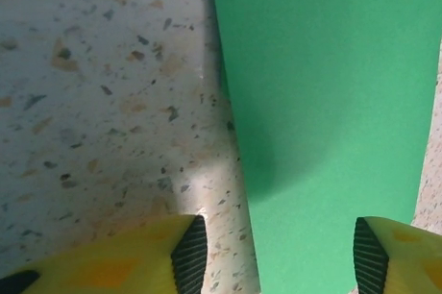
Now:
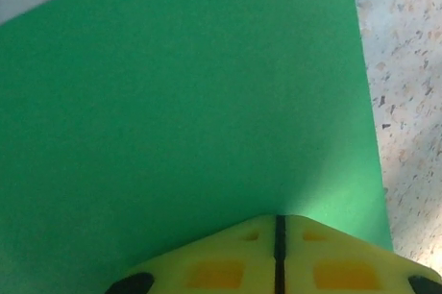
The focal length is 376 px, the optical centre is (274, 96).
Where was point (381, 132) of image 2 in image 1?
out of view
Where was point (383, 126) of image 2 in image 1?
out of view
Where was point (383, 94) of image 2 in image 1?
out of view
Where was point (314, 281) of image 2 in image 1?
on the gripper
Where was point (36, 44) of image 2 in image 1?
out of view
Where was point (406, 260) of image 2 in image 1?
on the gripper
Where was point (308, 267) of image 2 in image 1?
on the gripper
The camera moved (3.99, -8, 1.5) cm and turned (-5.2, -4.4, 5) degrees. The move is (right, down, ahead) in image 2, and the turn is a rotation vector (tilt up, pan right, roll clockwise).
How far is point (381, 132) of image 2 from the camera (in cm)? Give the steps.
In image 1: out of view, so can't triangulate
Depth ≈ 10.9 cm
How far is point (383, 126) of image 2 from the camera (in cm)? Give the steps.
In image 1: out of view, so can't triangulate
Depth ≈ 10.9 cm
